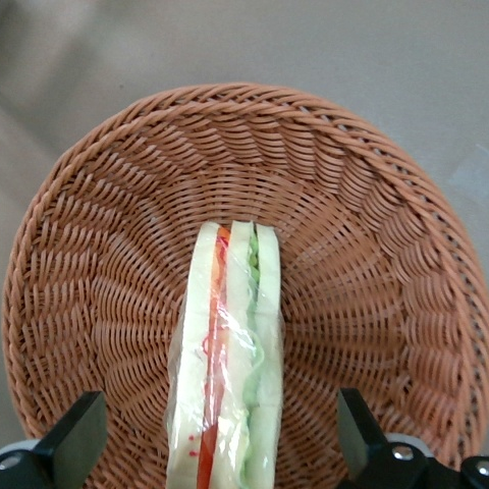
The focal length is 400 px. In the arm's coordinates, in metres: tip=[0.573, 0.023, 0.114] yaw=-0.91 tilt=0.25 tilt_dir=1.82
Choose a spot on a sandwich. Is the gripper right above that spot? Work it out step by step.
Sandwich: pixel (229, 356)
Spot straight below the gripper: (232, 359)
Error right in the image ≈ -0.002 m
Error up in the image ≈ 0.000 m
Image right, in the arm's axes = (cos(yaw), sin(yaw)) = (cos(-0.91), sin(-0.91)) = (0.614, -0.790)
Image up, in the arm's axes = (-sin(yaw), cos(yaw)) = (0.790, 0.614)
Move = error right × image right + error up × image up = -0.002 × (0.614, -0.790) + 0.000 × (0.790, 0.614) = (-0.001, 0.002) m
New position = tip + move = (0.573, 0.023) + (-0.001, 0.002) = (0.572, 0.025) m
Distance to move = √((-0.001)² + 0.002²) = 0.002 m
Lined up (within 0.02 m)? 0.002 < 0.02, so yes
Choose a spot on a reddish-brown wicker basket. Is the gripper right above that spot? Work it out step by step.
Reddish-brown wicker basket: pixel (378, 256)
Spot straight below the gripper: (232, 359)
Error right in the image ≈ 0.072 m
Error up in the image ≈ 0.042 m
Image right, in the arm's axes = (cos(yaw), sin(yaw)) = (cos(-0.91), sin(-0.91)) = (0.614, -0.790)
Image up, in the arm's axes = (-sin(yaw), cos(yaw)) = (0.790, 0.614)
Move = error right × image right + error up × image up = 0.072 × (0.614, -0.790) + 0.042 × (0.790, 0.614) = (0.077, -0.031) m
New position = tip + move = (0.573, 0.023) + (0.077, -0.031) = (0.650, -0.008) m
Distance to move = √(0.077² + (-0.031)²) = 0.083 m
Lined up (within 0.02 m)? 0.083 ≥ 0.02, so no
